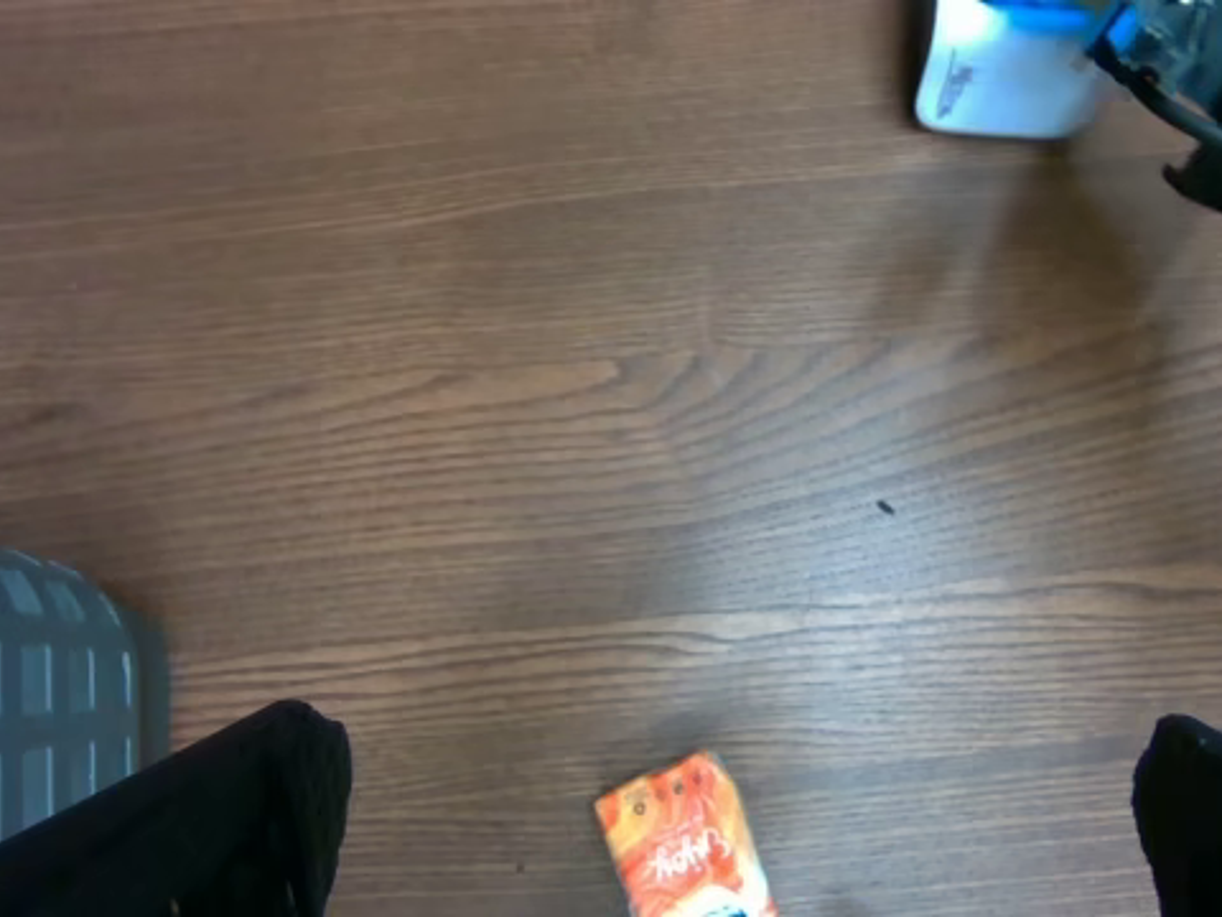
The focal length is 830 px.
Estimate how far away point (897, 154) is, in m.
0.43
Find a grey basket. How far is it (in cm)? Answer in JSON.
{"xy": [42, 666], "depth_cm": 26.1}
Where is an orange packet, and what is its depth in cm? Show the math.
Position in the image: (673, 824)
Edges: (620, 873), (748, 830)
Size in the image = sqrt((748 - 620)^2 + (873 - 830)^2) = 135 px
Actual size ≈ 5.2 cm
Distance from the camera = focal length * actual size / size in the image = 830 * 5.2 / 135 = 32.0 cm
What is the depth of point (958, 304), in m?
0.41
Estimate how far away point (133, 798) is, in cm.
6.8
